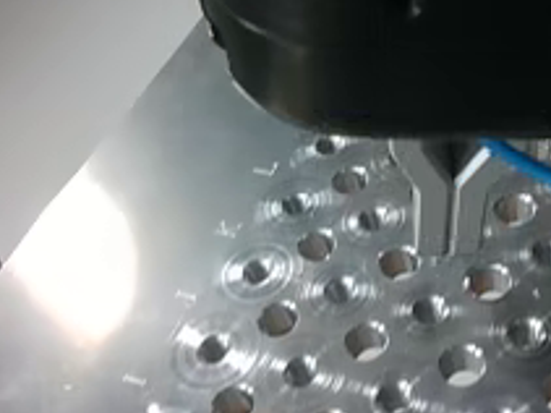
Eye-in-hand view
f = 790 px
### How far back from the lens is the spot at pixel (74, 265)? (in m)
Roughly 0.194 m.

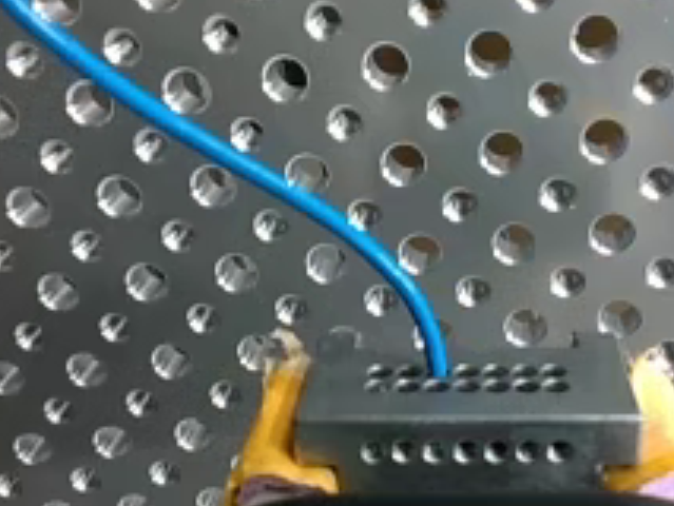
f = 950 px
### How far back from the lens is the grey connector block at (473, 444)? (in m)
Roughly 0.113 m.

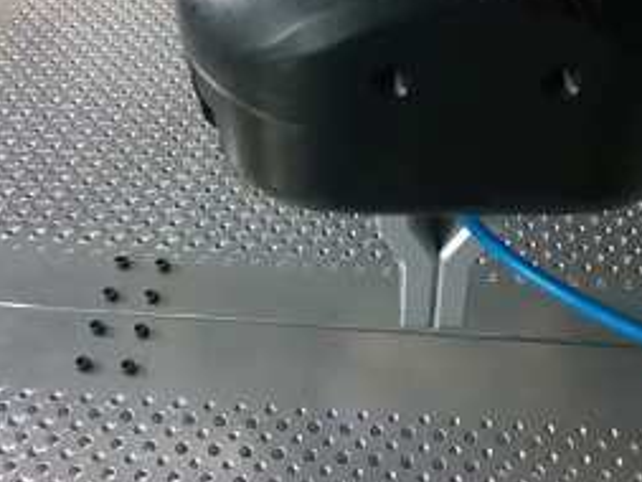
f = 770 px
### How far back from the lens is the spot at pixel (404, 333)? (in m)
Roughly 0.535 m.

